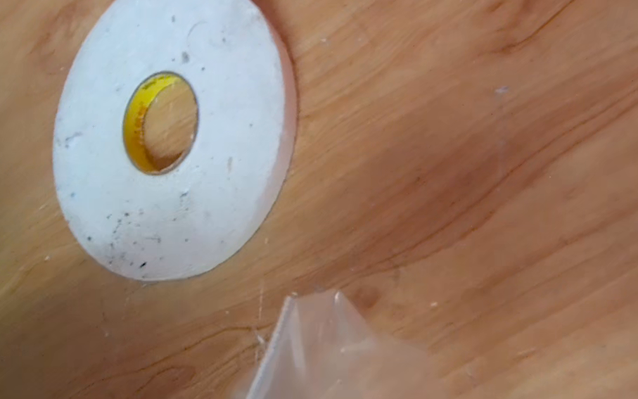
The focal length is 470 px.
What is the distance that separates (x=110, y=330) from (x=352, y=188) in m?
0.129

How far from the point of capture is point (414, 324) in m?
0.160

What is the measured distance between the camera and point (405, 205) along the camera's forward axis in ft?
0.546

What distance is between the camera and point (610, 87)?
13.7 centimetres

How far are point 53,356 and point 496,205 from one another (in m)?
0.213

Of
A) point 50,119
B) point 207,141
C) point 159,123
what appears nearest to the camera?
point 207,141

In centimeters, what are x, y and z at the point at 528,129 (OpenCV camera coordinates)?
(7.0, -2.2, 14.8)

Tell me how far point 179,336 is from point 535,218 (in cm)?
15.0

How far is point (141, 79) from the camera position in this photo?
0.722 feet

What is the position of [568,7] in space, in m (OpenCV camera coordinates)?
(0.083, -0.060, 0.146)

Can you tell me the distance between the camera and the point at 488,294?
0.490 feet

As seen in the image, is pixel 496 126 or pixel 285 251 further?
pixel 285 251

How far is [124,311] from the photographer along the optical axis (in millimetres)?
224

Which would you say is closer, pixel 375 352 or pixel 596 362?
pixel 596 362

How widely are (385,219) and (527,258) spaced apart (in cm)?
5.1

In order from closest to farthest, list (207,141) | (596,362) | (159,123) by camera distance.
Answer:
(596,362)
(207,141)
(159,123)

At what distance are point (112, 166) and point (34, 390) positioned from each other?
0.109 meters

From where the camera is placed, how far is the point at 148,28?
0.723ft

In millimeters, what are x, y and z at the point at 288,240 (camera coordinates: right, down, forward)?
(-11, 15, 188)

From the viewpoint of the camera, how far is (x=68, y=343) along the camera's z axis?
23.8 cm

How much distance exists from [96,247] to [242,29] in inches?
4.26

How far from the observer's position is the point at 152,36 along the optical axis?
0.219 metres

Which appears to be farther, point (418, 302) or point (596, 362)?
point (418, 302)
